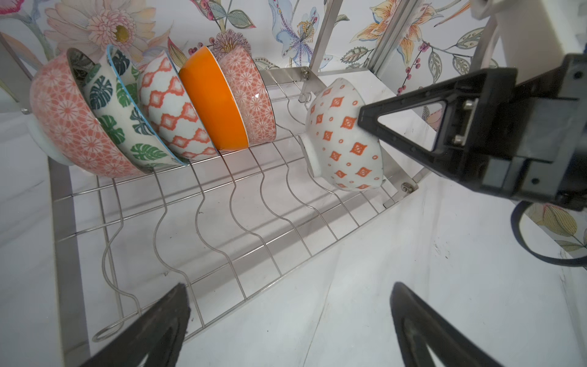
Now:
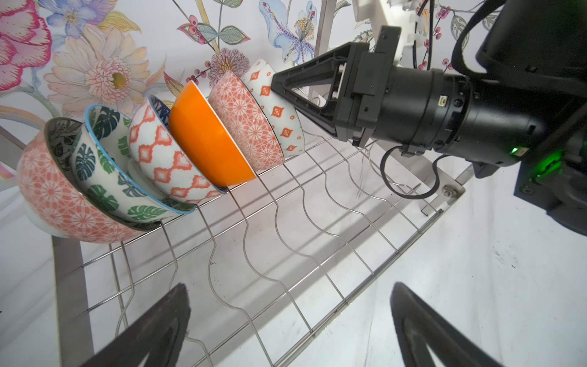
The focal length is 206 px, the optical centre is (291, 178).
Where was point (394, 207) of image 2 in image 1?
[361, 193]
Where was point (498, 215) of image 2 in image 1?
[442, 217]
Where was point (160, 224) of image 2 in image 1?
[153, 172]
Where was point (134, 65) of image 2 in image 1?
[140, 23]
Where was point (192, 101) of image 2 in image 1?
[203, 64]
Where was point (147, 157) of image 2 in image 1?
[158, 102]
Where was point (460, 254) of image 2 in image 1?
[408, 242]
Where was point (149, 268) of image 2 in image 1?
[134, 213]
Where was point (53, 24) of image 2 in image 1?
out of view
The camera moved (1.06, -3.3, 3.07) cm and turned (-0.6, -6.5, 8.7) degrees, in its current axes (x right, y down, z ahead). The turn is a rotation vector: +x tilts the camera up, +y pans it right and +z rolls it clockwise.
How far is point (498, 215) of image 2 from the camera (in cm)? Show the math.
Match in image 1: (442, 217)
Lens distortion: small
Corrected for the turn = (442, 217) rotated by (0.6, 6.5, -8.7) degrees = (486, 191)
Disparity in y = 191 - 215 = -24 px
Pixels from centre = 191 - 178 = 13 px
Depth = (focal length × move down - pixels from centre × move ahead) / disparity = (206 × (-3.3) - 13 × 3.07) / (-24) = (-679.8 - 39.91) / (-24) = -719.71 / (-24) = 30.0 cm
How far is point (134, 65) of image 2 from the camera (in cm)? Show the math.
Match in image 1: (140, 23)
Lens distortion: small, but non-square pixels can throw off triangulation
Depth by eye ≈ 31.7 cm
